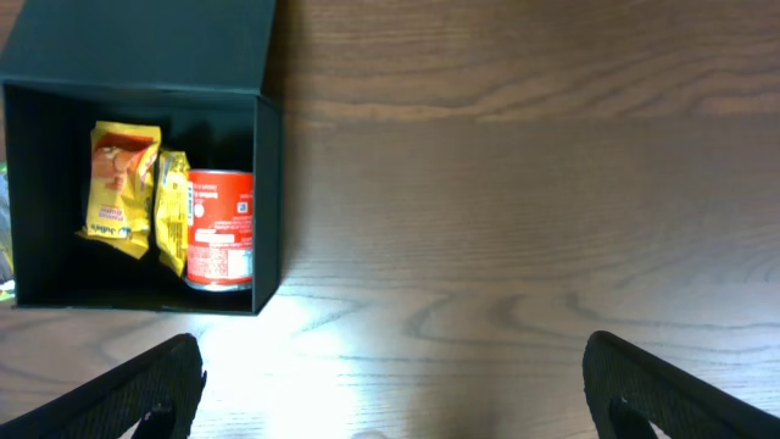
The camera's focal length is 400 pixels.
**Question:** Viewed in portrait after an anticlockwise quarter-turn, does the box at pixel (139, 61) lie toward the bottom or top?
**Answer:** bottom

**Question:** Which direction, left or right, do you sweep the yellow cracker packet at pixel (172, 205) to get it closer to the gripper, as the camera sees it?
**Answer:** right

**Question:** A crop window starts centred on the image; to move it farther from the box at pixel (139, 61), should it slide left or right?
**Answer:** right

